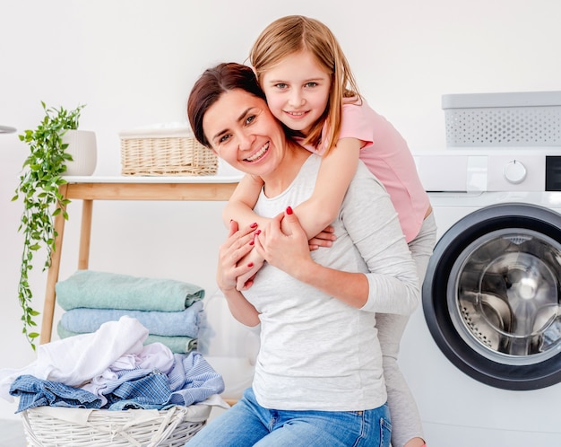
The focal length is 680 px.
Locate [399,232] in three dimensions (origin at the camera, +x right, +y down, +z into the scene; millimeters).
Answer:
(195, 15, 1118)

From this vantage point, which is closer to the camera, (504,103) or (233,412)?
(233,412)

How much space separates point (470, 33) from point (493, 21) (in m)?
0.08

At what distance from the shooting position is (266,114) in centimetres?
116

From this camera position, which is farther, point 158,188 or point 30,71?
point 30,71

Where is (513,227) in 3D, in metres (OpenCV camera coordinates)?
(0.57, 0.01, 1.67)

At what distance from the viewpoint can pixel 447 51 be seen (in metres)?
2.34

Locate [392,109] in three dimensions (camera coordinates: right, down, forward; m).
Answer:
(0.39, -0.40, 2.38)

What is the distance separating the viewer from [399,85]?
2381mm

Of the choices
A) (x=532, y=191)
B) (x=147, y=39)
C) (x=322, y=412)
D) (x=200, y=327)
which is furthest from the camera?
(x=147, y=39)

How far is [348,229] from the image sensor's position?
1.11 meters

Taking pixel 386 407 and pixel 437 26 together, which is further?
pixel 437 26

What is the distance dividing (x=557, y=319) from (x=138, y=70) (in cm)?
176

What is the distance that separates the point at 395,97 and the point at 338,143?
132cm

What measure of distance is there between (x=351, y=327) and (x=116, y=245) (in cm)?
177

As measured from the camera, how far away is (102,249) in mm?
2691

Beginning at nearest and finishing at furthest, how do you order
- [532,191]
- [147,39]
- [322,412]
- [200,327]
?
[322,412], [532,191], [200,327], [147,39]

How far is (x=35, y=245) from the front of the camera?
2.29m

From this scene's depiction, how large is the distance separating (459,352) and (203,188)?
2.85ft

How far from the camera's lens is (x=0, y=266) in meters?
2.80

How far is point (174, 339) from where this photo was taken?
194 cm

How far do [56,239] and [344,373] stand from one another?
1475 millimetres

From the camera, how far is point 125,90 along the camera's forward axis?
104 inches
